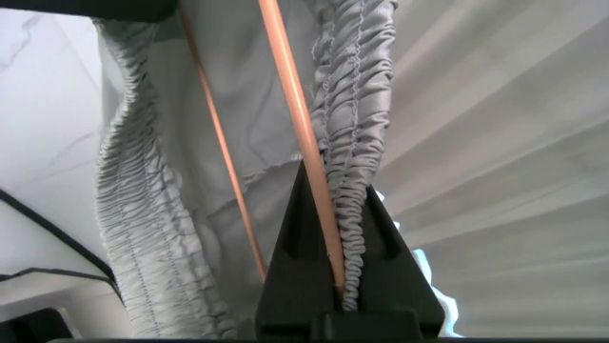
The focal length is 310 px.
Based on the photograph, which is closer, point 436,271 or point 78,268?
point 78,268

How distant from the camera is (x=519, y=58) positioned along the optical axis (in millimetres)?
831

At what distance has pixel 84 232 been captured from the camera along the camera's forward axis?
2.985 feet

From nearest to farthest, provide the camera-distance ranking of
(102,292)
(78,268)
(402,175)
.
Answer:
(102,292) → (78,268) → (402,175)

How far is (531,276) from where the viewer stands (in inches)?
40.70

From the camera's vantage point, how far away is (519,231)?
1001 mm

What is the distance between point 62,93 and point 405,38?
1190 millimetres

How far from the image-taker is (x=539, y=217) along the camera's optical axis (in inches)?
36.95

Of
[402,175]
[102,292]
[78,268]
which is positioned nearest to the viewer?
[102,292]

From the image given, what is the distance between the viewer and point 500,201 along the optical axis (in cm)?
101.1

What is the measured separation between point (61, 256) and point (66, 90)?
56.7cm

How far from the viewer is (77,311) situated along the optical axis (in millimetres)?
640

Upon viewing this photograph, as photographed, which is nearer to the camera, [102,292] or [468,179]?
[102,292]

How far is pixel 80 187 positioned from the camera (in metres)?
0.955

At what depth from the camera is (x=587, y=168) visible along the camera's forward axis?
31.72 inches

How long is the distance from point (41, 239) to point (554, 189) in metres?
1.474

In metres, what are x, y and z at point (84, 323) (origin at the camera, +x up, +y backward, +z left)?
(-0.318, -0.637, 0.459)

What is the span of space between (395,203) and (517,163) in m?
0.520

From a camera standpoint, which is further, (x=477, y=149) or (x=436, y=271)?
(x=436, y=271)

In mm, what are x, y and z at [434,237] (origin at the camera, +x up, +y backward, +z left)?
(-266, -1240, -532)

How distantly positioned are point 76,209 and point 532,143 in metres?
1.366

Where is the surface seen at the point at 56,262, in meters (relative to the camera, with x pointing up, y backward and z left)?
(-0.254, -0.852, 0.691)

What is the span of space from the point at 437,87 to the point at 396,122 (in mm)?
212
